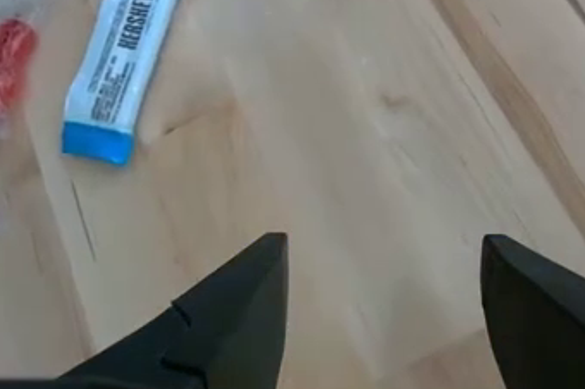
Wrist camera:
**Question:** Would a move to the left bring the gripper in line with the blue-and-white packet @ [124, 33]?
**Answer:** yep

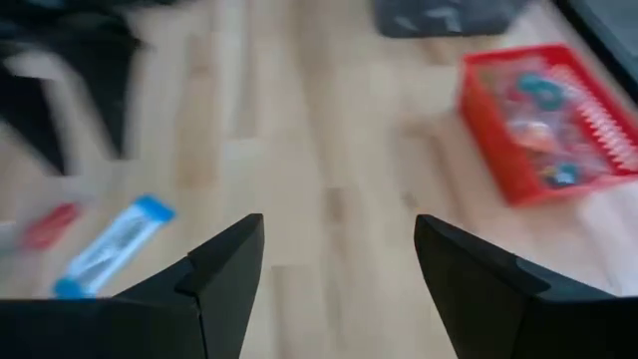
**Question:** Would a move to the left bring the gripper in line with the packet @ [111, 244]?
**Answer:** yep

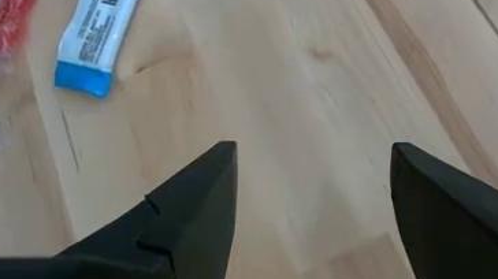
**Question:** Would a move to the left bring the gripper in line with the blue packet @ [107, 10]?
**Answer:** yep

